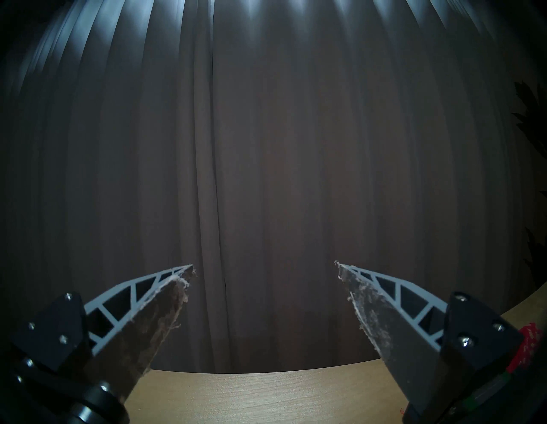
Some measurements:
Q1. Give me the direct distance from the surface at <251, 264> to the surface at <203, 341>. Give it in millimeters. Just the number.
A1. 378

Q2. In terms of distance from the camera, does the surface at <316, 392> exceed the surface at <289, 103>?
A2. no

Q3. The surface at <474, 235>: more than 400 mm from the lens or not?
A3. yes

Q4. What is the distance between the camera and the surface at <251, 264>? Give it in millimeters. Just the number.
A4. 814

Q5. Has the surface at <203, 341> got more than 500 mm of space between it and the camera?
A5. yes

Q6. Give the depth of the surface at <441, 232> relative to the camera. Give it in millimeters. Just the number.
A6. 794

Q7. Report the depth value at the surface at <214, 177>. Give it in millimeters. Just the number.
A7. 816

